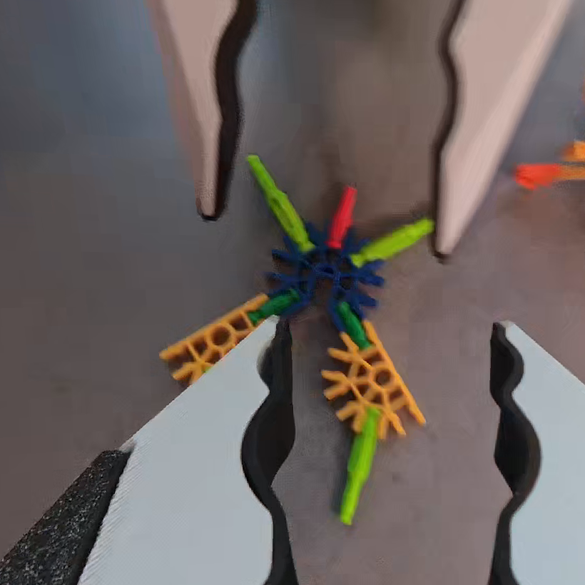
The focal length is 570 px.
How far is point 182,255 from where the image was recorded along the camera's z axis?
0.20m

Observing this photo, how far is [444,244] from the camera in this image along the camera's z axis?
0.15 meters

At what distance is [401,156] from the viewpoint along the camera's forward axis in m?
0.20

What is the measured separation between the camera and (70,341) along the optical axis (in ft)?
0.65

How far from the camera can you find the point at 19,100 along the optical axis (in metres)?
0.22

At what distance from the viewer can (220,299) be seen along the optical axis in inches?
7.74

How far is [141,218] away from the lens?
0.676ft
